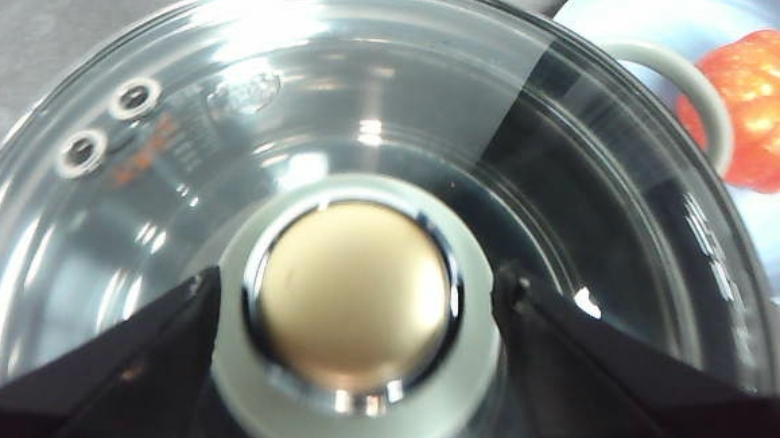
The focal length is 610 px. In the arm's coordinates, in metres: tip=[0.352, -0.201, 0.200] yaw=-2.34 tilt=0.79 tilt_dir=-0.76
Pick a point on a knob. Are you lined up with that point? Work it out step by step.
Knob: pixel (352, 289)
Where the gripper would land, going straight down: (358, 284)
Offset right in the picture ≈ -0.001 m
Offset up in the picture ≈ -0.002 m
Picture right, in the arm's axes = (cos(yaw), sin(yaw)) = (cos(-2.34), sin(-2.34)) = (-0.696, -0.718)
Picture up, in the arm's axes = (-sin(yaw), cos(yaw)) = (0.718, -0.696)
Move = offset right × picture right + offset up × picture up = -0.001 × (-0.696, -0.718) + (-0.002) × (0.718, -0.696) = (-0.001, 0.002) m
Goal = tip + move = (0.352, -0.201) + (-0.001, 0.002) = (0.351, -0.199) m
Length of the move = √((-0.001)² + 0.002²) = 0.002 m
Lined up (within 0.02 m)? 0.002 < 0.02, so yes
